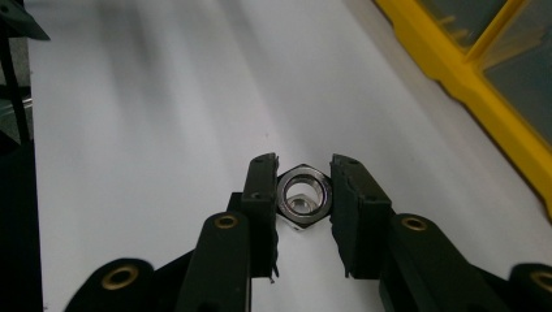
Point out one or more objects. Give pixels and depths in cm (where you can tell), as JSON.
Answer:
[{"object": "steel hex nut", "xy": [302, 191]}, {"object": "white table", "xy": [132, 161], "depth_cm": 21.2}]

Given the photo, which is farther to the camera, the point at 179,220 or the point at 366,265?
the point at 179,220

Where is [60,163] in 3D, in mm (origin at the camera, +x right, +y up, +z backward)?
(-165, -6, -215)

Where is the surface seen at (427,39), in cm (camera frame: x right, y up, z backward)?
(11.4, 8.7, -21.1)

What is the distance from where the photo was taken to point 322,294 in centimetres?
16.8

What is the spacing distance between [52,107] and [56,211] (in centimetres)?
9.4

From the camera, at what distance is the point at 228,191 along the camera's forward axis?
197mm

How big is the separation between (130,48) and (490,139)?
303 mm

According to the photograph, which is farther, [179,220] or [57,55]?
[57,55]

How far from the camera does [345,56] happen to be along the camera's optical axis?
237 mm

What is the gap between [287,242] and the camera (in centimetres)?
18.1

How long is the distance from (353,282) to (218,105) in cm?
15.9

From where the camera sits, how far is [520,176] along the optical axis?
0.617 ft

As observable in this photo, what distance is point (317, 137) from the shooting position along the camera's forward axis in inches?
8.23

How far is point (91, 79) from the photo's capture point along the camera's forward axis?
24.5 centimetres

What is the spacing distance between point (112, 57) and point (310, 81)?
0.179 metres

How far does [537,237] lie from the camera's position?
172 millimetres

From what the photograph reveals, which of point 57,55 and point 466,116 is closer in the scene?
point 466,116
